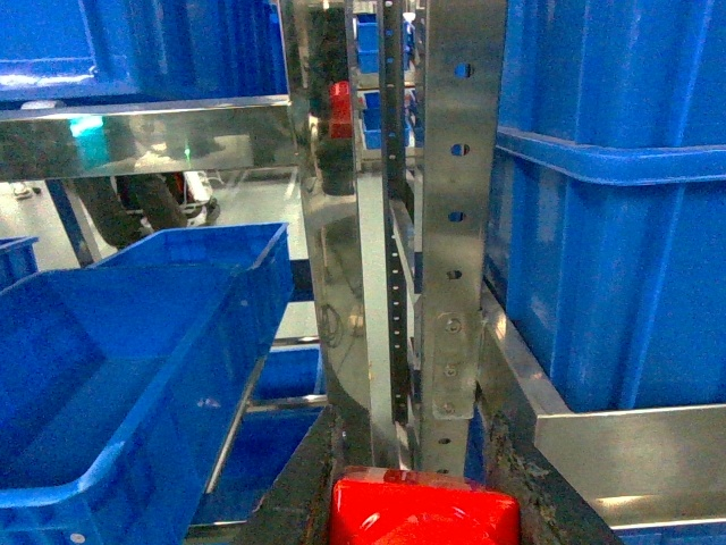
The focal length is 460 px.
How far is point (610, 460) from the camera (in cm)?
28.7
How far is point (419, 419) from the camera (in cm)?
46.6
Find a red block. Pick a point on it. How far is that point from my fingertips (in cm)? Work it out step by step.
Where the fingertips would meet: at (413, 387), depth ≈ 10.1 cm
Red block: at (427, 513), depth ≈ 7.1 cm
Ahead = object depth - fingertip depth = 7.1 - 10.1 = -3.0 cm
Right of the fingertips ≈ -0.1 cm
Down from the fingertips ≈ 1.3 cm
Distance = √(ahead² + right² + down²) = √((-3.0)² + (-0.1)² + 1.3²) = 3.3 cm
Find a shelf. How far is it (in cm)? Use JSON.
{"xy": [454, 172], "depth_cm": 32.0}
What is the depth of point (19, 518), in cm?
30.4
